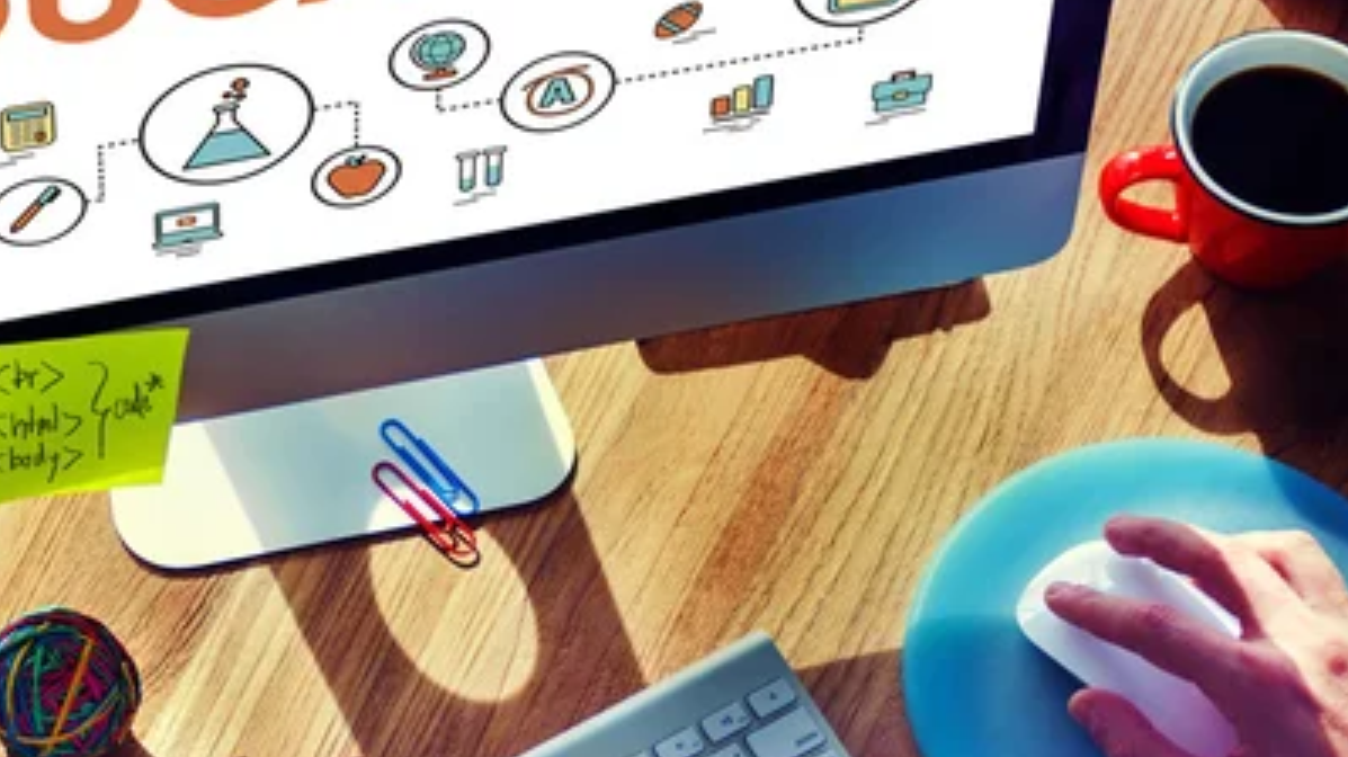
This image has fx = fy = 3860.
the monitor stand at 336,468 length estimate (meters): 0.18
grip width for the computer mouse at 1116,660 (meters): 0.05
